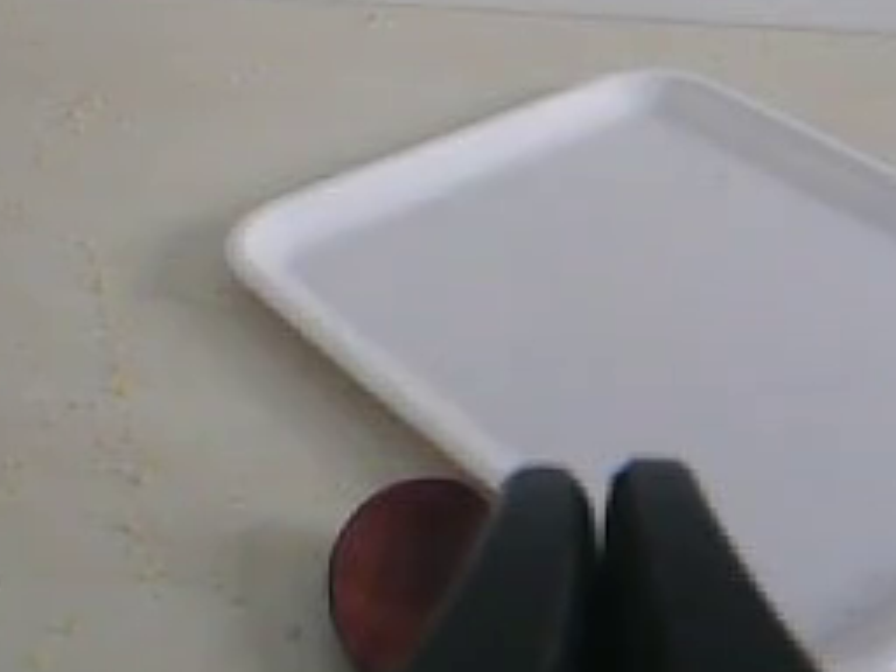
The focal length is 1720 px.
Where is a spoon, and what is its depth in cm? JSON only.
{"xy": [400, 551], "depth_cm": 39.2}
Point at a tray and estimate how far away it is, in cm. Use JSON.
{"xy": [635, 267], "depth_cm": 53.1}
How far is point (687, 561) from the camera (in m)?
0.099
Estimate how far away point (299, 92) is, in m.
0.644
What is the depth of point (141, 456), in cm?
45.6
